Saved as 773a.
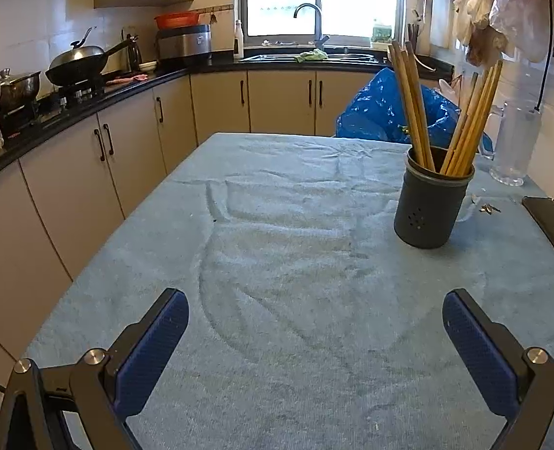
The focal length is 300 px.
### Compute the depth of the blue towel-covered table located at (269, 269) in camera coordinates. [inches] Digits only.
12.3

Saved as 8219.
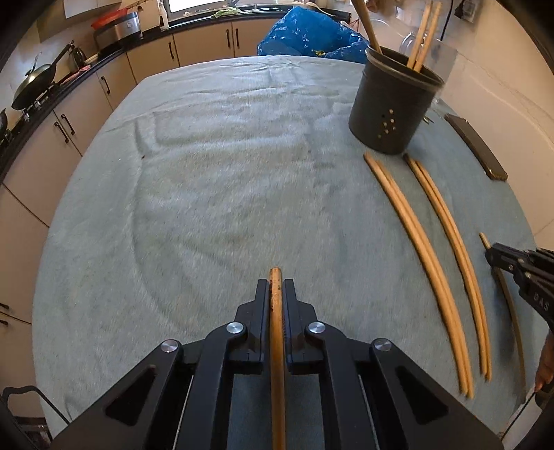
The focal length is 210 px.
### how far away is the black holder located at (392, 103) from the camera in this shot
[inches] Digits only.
5.6

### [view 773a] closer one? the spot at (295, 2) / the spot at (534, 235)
spot at (534, 235)

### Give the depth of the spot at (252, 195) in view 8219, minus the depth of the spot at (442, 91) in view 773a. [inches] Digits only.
-35.3

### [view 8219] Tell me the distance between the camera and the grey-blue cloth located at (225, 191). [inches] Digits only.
6.4

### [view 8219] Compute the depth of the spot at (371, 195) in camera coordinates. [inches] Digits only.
6.5

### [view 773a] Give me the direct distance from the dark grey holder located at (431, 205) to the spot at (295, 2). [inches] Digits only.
81.6

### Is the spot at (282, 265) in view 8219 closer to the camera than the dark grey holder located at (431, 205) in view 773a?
yes

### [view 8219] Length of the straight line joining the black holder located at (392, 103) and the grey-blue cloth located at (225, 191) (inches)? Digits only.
6.6

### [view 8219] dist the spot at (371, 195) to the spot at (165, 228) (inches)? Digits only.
6.6

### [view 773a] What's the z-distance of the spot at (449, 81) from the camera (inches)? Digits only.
47.1

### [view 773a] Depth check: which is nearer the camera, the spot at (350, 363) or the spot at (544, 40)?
spot at (350, 363)

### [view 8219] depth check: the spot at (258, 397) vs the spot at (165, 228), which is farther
spot at (165, 228)

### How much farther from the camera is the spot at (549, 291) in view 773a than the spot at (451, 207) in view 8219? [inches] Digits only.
2.9

